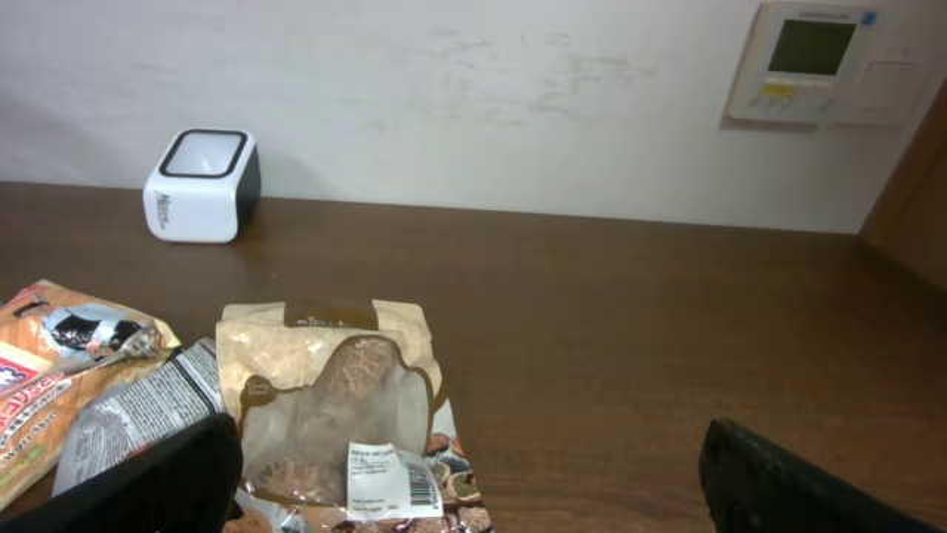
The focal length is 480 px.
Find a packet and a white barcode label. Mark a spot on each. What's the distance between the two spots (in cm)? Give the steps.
Packet: at (83, 345), depth ~ 28.5 cm
White barcode label: at (392, 487), depth ~ 23.7 cm
Difference in the image plane ~ 20.3 cm
Depth difference = 28.5 - 23.7 = 4.8 cm
Straight-line distance = sqrt(difference in the image plane**2 + depth difference**2) = sqrt(20.3**2 + 4.8**2) = 20.9 cm
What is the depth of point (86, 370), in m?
0.27
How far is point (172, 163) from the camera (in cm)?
50.0
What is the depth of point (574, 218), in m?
0.63
